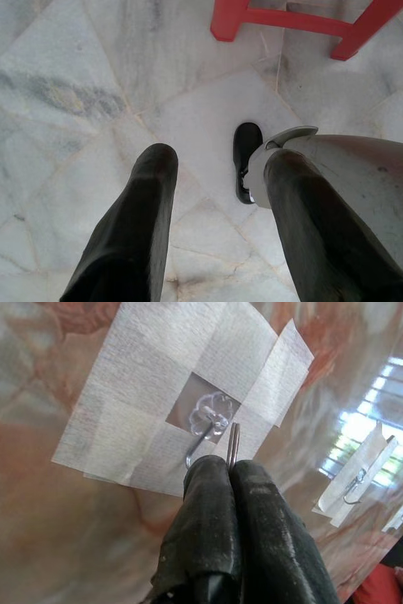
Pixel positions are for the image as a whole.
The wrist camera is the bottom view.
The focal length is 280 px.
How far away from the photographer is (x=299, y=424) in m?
0.17

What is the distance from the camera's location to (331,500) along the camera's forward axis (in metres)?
0.26

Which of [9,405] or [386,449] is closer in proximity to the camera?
[9,405]

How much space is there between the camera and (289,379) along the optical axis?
0.476 feet

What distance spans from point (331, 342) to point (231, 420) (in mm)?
69

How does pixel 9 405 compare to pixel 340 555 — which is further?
pixel 340 555

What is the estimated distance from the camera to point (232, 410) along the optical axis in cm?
13.5

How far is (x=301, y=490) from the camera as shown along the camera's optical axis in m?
0.22

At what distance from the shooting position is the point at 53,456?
0.10 meters

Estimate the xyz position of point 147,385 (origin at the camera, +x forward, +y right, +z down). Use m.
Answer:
(0.106, -0.021, -0.025)

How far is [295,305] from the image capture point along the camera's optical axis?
12.3 cm

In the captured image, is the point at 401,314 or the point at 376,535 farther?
the point at 376,535

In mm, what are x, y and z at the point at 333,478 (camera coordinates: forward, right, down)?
(235, 111, 21)

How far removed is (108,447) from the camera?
0.11 m

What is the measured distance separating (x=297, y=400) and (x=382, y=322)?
6.9cm

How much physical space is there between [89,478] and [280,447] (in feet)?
0.36

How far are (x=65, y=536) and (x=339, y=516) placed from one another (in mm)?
264
